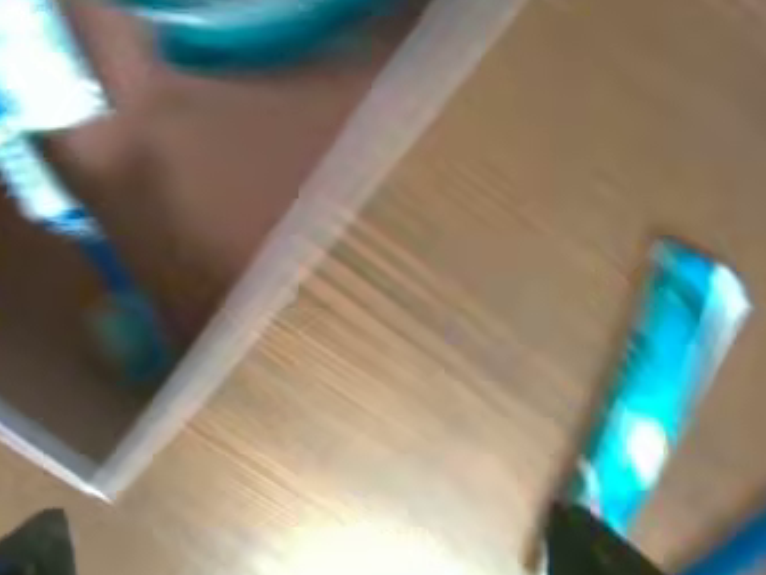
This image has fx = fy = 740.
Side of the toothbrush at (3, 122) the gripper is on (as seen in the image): right
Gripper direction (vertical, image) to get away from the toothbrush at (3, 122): down.
